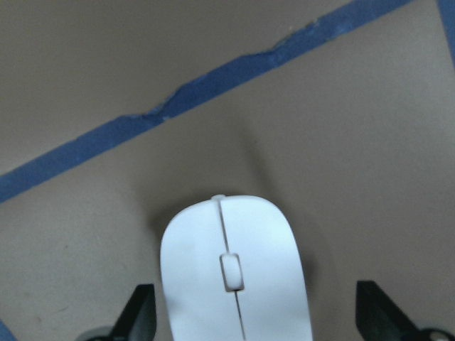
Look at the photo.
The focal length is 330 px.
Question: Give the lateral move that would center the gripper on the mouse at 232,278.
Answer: 11 millimeters to the left

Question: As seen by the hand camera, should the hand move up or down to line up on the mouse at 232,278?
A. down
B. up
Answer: B

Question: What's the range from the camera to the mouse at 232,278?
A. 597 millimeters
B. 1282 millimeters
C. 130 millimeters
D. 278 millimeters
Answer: C

